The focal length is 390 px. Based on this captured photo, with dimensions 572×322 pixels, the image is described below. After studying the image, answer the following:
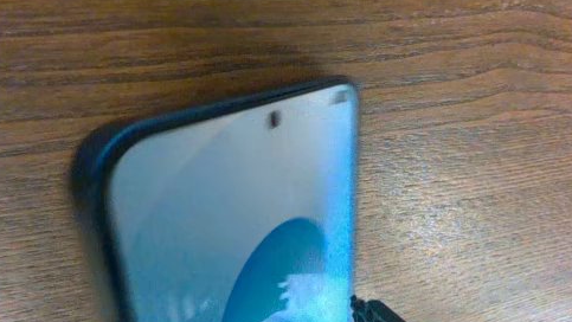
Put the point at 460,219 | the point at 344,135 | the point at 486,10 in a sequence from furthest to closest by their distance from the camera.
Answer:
the point at 460,219
the point at 486,10
the point at 344,135

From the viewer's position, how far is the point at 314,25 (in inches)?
4.05

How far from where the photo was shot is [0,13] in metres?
0.078

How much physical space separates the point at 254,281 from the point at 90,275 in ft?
0.147

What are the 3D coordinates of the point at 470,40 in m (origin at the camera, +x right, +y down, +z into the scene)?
(0.057, -0.037, 0.122)

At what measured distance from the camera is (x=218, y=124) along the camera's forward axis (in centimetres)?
7.9

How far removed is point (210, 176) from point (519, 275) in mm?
150

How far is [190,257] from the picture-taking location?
8.0cm

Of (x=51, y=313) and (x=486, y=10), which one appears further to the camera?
(x=486, y=10)

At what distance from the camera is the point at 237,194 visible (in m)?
0.084

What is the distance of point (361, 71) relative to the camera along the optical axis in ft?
0.366

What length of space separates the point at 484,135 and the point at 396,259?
0.173ft

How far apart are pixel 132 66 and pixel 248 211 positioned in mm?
43

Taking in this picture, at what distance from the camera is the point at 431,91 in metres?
0.122

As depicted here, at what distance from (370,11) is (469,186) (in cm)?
7.3

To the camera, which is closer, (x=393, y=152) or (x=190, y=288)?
(x=190, y=288)

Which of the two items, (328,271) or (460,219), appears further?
(460,219)

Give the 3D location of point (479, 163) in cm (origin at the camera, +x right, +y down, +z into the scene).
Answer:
(6.8, 0.1, 13.8)

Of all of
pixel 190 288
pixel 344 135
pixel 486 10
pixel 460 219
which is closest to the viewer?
pixel 190 288

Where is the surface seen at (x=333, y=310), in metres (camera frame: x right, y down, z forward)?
(0.013, 0.041, 0.104)

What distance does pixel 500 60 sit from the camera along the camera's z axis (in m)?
0.129

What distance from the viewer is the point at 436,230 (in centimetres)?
13.9

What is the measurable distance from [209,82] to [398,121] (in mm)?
59
